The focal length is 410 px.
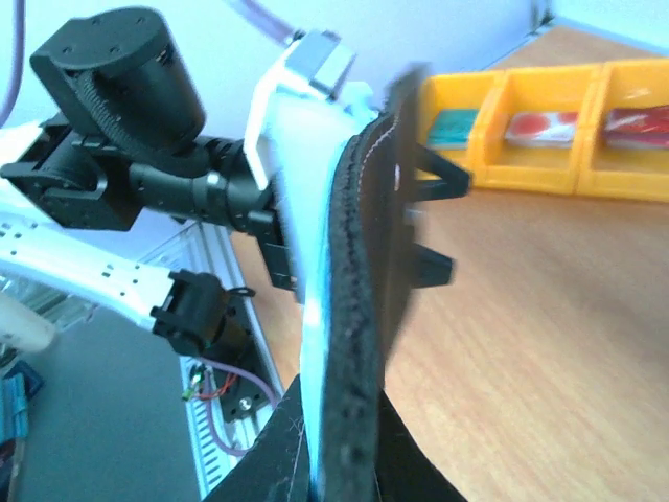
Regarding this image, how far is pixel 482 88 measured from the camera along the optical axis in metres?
0.61

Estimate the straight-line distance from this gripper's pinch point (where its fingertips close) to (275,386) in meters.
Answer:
0.45

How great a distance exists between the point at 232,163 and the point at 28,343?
70.2cm

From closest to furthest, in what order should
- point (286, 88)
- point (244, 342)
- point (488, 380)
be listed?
point (286, 88) < point (488, 380) < point (244, 342)

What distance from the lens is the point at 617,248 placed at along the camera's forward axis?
44.9cm

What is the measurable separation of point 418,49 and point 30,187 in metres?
0.67

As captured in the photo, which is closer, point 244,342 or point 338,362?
point 338,362

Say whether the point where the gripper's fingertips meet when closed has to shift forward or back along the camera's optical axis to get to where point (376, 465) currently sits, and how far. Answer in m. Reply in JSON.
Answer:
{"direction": "back", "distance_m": 0.039}

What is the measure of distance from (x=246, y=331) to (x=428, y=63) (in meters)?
0.59

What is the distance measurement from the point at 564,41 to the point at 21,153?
0.79m

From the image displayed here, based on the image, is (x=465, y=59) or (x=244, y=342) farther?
(x=465, y=59)

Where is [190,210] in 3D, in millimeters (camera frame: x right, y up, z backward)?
(-89, 23, -258)

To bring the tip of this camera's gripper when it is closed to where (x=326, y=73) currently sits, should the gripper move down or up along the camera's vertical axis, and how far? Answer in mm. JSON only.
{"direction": "up", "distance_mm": 106}

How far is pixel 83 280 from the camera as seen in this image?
42.9cm

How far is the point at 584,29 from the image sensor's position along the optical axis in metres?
0.70

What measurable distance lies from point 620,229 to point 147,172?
48.8 cm

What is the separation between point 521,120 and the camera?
59.4cm

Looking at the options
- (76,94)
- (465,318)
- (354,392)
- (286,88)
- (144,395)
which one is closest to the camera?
(354,392)

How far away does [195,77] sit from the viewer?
62.2cm

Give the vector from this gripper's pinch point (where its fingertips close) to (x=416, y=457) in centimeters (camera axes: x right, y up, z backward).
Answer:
(1.1, 0.4, 3.8)

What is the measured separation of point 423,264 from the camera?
0.20m

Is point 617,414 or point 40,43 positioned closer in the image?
point 617,414

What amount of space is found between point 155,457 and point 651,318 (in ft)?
1.92

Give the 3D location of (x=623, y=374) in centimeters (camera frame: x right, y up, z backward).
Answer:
(27.2, -11.8, -37.8)

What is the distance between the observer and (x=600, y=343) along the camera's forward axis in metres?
0.40

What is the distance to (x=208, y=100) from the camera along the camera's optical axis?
2.134 feet

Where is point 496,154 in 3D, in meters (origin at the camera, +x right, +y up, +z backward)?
(0.227, 0.130, -0.566)
